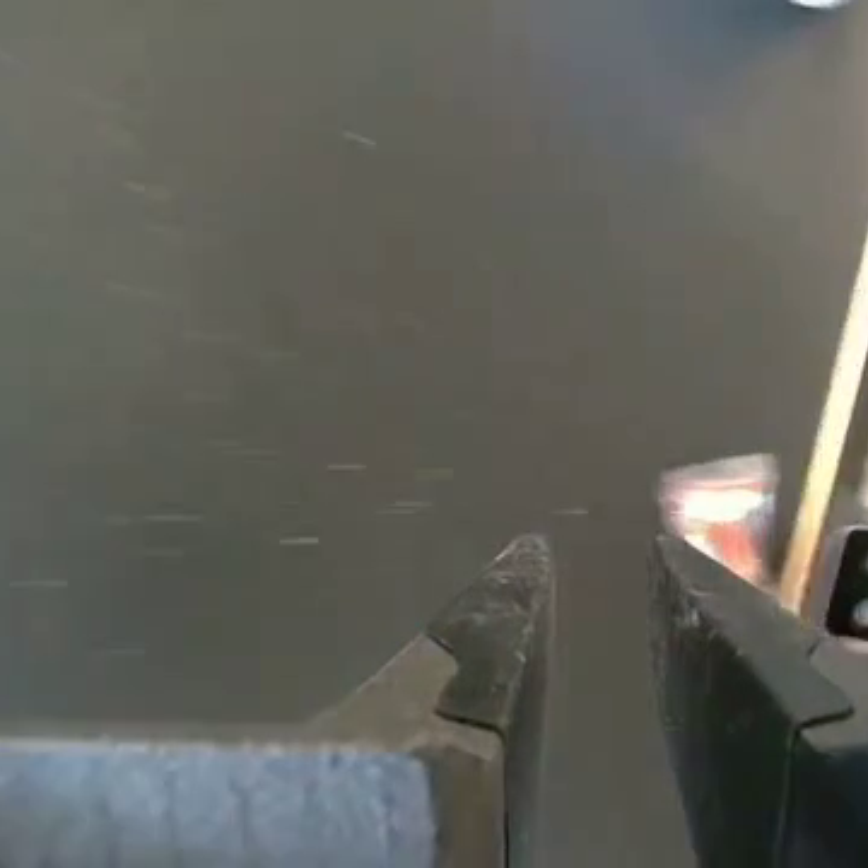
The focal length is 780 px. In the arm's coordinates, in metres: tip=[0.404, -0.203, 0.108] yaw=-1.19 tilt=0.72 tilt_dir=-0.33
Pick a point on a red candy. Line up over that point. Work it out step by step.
Red candy: at (726, 509)
Going straight down, the gripper lands at: (360, 577)
Offset right in the image ≈ 0.128 m
Offset up in the image ≈ 0.023 m
Image right, in the arm's axes = (cos(yaw), sin(yaw)) = (cos(-1.19), sin(-1.19)) = (0.372, -0.928)
Image up, in the arm's axes = (-sin(yaw), cos(yaw)) = (0.928, 0.372)
Move = offset right × image right + offset up × image up = 0.128 × (0.372, -0.928) + 0.023 × (0.928, 0.372) = (0.069, -0.110) m
New position = tip + move = (0.404, -0.203) + (0.069, -0.110) = (0.473, -0.313) m
Distance to move = √(0.069² + (-0.110)²) = 0.130 m
Lined up before moving (within 0.02 m)? 0.130 ≥ 0.02, so no
